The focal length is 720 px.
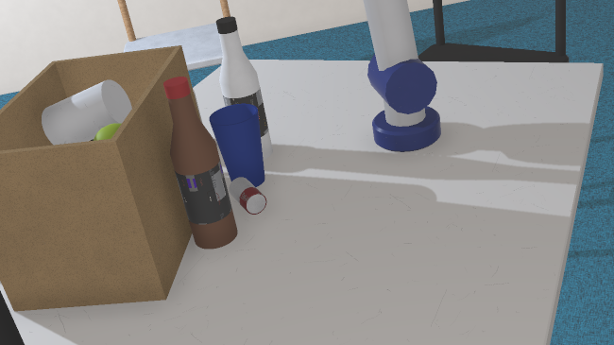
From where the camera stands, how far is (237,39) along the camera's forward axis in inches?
42.63

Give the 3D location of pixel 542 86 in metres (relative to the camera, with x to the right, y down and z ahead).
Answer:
(0.409, -0.149, 1.235)

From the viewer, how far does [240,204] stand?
103.6 centimetres

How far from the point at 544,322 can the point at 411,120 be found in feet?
1.434

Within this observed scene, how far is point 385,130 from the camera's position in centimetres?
110.8

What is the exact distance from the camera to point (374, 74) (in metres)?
1.104

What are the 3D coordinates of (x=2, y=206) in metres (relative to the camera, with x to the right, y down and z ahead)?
(-0.351, 0.039, 0.836)

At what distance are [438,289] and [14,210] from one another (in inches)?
19.54

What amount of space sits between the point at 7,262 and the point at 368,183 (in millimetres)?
491

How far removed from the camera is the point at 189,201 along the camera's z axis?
3.068 feet

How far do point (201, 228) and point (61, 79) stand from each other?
33.3cm

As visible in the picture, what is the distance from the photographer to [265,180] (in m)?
1.106

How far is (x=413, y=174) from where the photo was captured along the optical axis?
1.050m

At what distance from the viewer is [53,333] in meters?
0.867

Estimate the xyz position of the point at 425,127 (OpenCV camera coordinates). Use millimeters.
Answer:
(182, -70, 1097)

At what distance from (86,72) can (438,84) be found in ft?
2.034

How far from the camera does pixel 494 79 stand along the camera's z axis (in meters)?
1.291

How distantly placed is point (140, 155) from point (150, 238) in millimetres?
99
